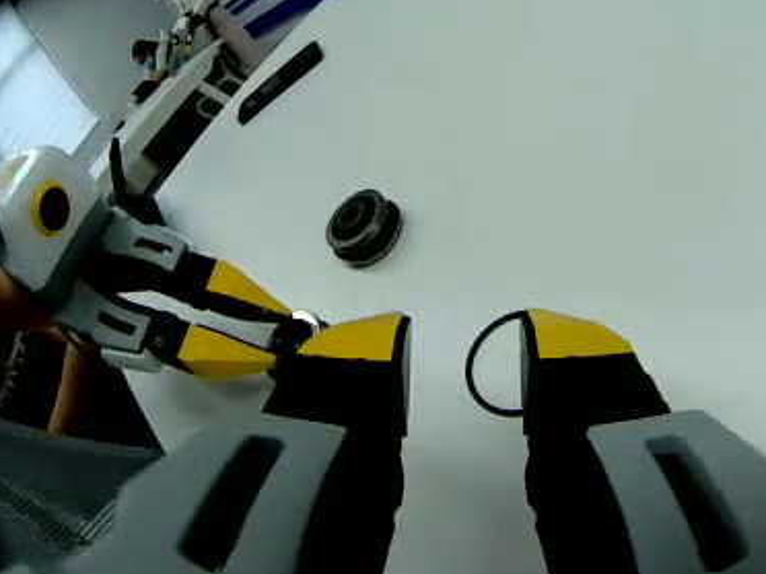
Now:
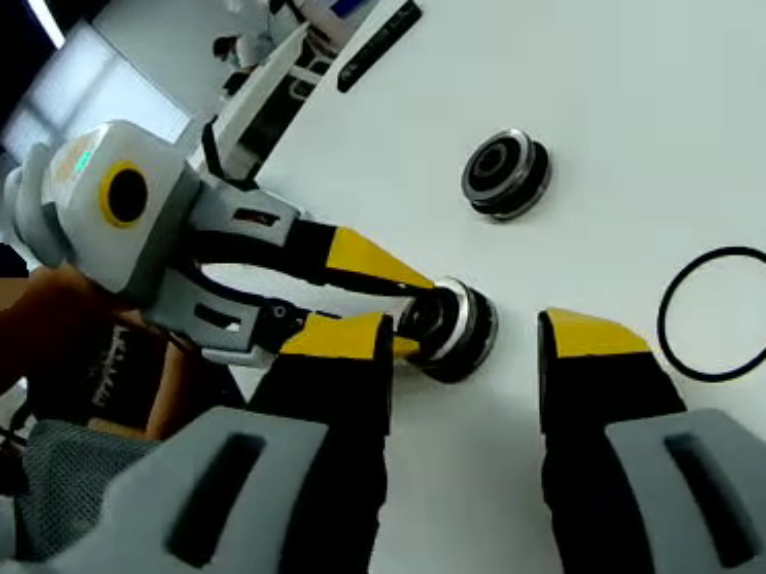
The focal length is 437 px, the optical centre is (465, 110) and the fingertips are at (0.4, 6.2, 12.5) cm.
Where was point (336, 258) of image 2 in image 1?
[215, 284]
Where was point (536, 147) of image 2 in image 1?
[390, 206]
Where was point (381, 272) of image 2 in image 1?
[251, 299]
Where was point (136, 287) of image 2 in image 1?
[54, 286]
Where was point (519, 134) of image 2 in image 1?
[376, 195]
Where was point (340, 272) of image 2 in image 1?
[218, 295]
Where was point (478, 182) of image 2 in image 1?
[339, 232]
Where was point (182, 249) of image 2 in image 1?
[91, 264]
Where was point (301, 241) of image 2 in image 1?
[187, 269]
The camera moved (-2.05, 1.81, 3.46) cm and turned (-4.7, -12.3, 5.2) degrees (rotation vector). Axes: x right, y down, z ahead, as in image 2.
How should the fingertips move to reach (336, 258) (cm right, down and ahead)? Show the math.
In image 1: (215, 284)
Lens distortion: too large to triangulate
Estimated depth: about 17.2 cm
Right of the camera: about -5.5 cm
Down from the camera: about 6.3 cm
Offset = (right, down, depth) - fingertips = (-5.5, 6.3, 17.2) - (0.4, 6.2, 12.5) = (-5.9, 0.1, 4.7) cm
Would closing now pinch that exact spot? no
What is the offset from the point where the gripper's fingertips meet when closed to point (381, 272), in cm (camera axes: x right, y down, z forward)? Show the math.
In image 1: (251, 299)
Lens distortion: too large to triangulate
Estimated depth: about 17.0 cm
Right of the camera: about -3.5 cm
Down from the camera: about 6.7 cm
Offset = (right, down, depth) - fingertips = (-3.5, 6.7, 17.0) - (0.4, 6.2, 12.5) = (-3.9, 0.5, 4.5) cm
Would closing now pinch that exact spot? no
